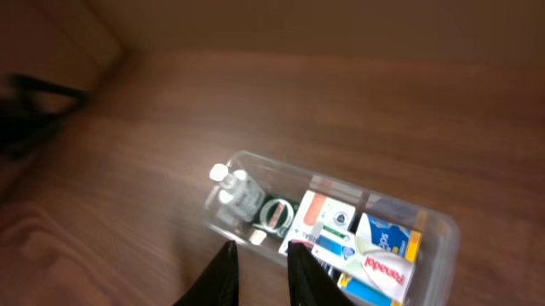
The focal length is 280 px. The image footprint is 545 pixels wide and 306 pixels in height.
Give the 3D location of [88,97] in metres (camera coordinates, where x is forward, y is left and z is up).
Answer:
(0.860, 0.568, 0.172)

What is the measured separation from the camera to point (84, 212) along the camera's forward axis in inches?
24.30

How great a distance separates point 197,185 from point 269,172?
0.154 metres

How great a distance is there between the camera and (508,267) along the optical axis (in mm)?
352

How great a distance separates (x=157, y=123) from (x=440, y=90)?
2.065 ft

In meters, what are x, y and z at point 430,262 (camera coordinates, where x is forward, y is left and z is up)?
(0.385, -0.226, -0.155)

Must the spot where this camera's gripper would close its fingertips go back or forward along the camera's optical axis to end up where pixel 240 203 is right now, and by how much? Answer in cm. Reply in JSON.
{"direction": "forward", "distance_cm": 33.1}

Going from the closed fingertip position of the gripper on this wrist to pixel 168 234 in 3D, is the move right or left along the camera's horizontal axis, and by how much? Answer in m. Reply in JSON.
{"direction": "left", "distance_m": 0.194}

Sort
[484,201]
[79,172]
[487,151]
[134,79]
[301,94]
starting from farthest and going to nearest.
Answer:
[134,79], [79,172], [301,94], [487,151], [484,201]

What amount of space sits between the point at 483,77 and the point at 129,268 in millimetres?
739

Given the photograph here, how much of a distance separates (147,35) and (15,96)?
2.097ft

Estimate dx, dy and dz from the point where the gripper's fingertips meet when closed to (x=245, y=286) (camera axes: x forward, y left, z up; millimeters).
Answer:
(341, 38, -178)

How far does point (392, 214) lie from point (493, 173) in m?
0.161

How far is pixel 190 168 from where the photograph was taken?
591mm

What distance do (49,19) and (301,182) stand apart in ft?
2.722

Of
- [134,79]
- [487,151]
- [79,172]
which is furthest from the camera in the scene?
[134,79]

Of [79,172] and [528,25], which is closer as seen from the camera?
[528,25]

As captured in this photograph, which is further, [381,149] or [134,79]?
[134,79]

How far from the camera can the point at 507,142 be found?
1.406ft

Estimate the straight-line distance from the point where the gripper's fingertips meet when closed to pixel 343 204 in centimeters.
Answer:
34.5

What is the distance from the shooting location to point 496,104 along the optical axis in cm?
46.5

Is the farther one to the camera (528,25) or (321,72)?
(321,72)

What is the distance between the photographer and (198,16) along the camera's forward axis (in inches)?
27.01

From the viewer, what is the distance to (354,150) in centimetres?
50.1

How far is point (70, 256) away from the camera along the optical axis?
1.860ft

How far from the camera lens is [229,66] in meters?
0.727

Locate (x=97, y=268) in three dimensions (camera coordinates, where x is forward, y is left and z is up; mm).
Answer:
(533, 336, -227)
